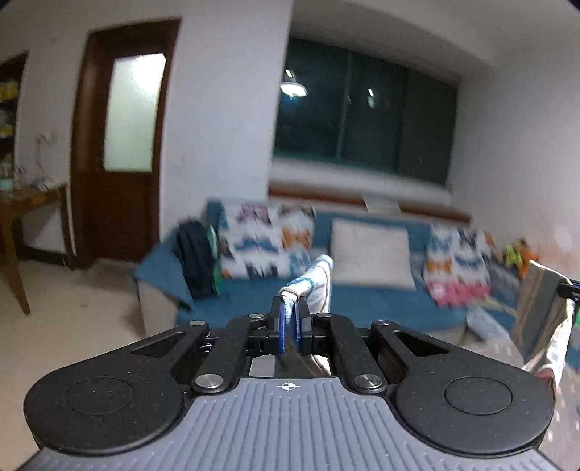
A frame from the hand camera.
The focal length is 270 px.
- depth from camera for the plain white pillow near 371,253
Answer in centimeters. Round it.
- 173 cm
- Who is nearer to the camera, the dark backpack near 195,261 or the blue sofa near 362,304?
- The dark backpack
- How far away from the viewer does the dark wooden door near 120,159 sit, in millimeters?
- 1880 mm
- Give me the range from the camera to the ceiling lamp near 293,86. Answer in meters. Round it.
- 2.22 m
